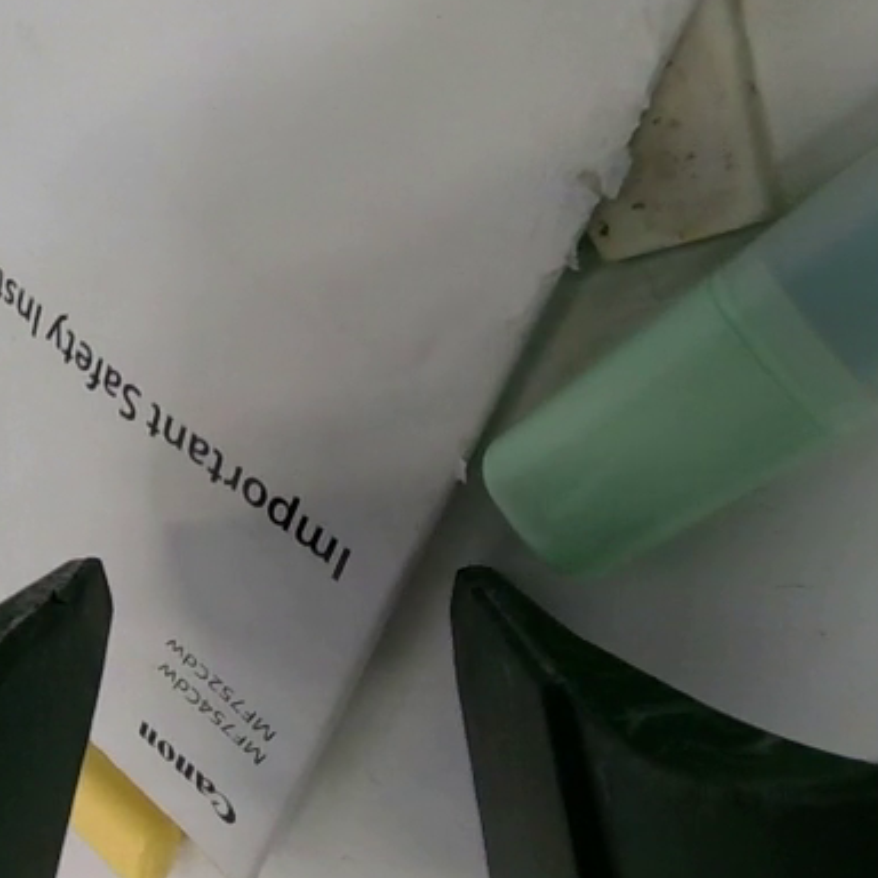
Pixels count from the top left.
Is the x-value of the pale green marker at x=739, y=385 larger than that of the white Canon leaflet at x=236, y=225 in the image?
yes

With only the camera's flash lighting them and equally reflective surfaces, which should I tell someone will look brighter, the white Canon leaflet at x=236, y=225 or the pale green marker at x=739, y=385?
the pale green marker

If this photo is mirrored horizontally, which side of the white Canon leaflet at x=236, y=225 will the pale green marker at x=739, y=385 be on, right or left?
left

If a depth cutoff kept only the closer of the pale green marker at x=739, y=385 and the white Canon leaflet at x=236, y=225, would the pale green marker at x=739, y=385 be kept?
yes

